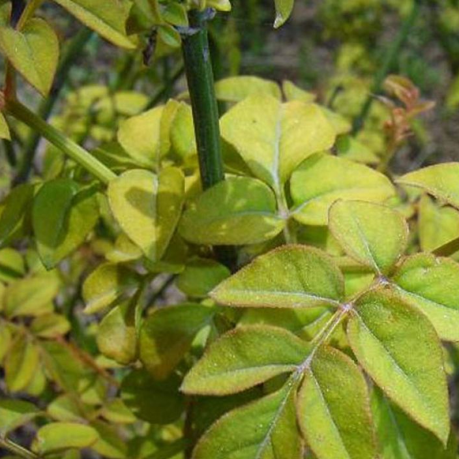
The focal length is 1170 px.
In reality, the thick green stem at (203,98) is 4 millimeters wide.
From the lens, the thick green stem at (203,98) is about 217 millimeters away.
